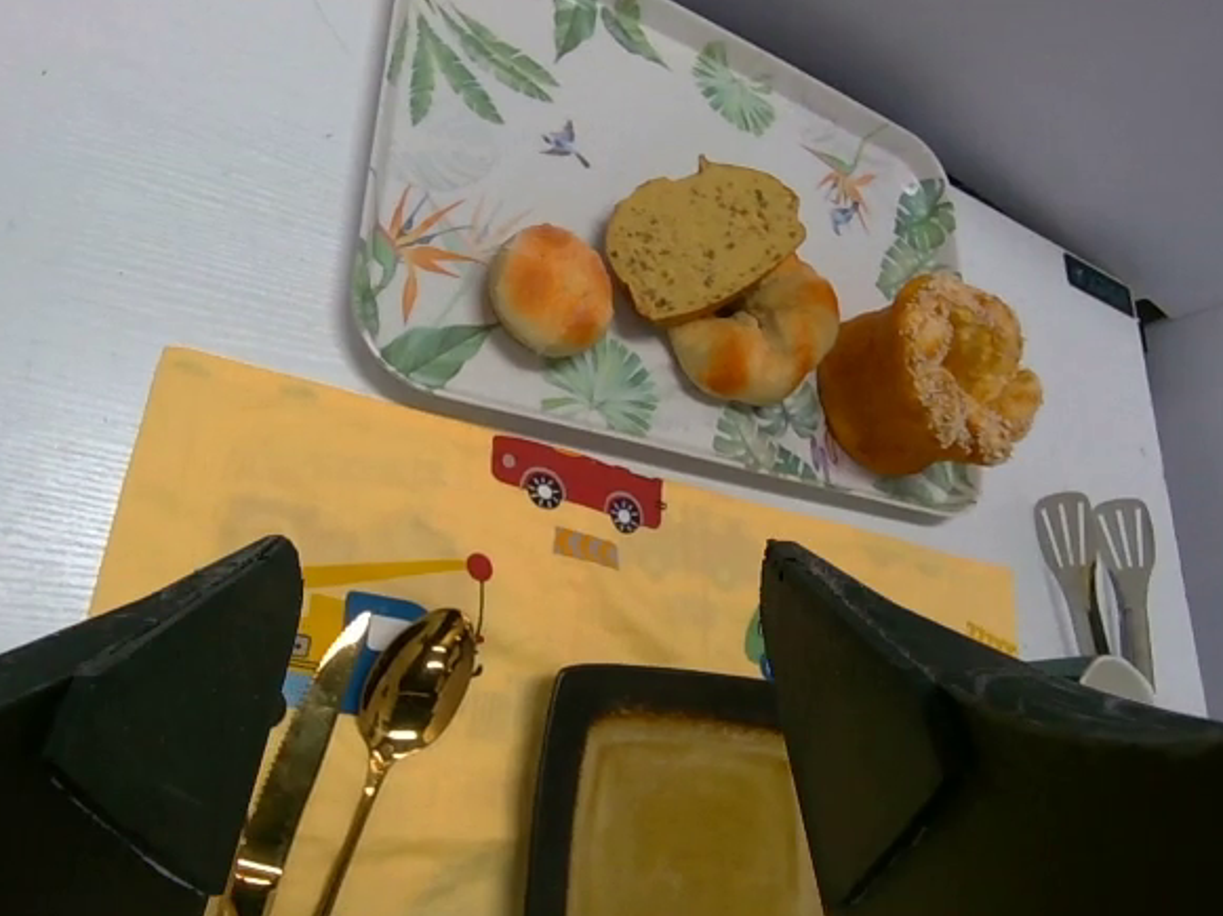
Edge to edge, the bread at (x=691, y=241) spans 107 mm.
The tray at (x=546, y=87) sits 481 mm from the camera.
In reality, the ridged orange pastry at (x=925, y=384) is 124 mm wide.
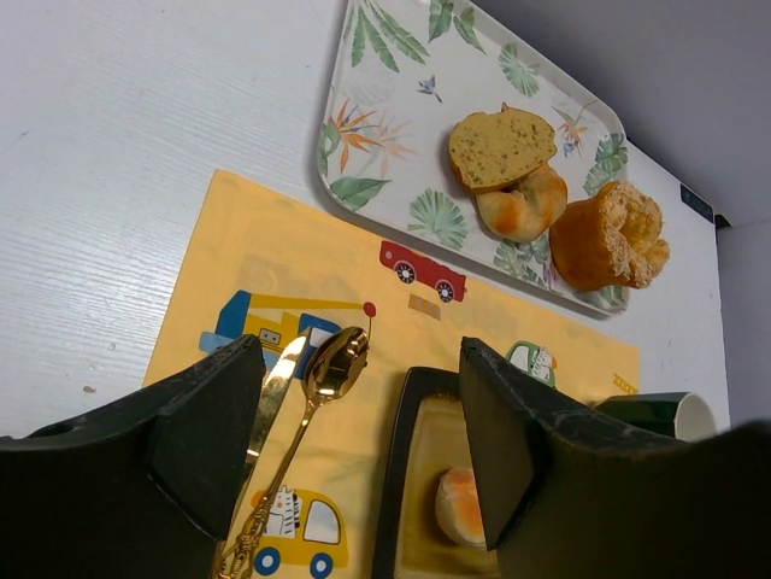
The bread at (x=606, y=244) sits 492 mm from the camera.
